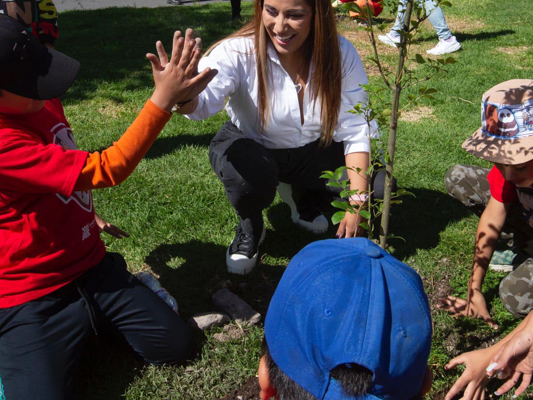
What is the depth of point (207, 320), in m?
2.639
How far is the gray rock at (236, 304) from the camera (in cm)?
273.4
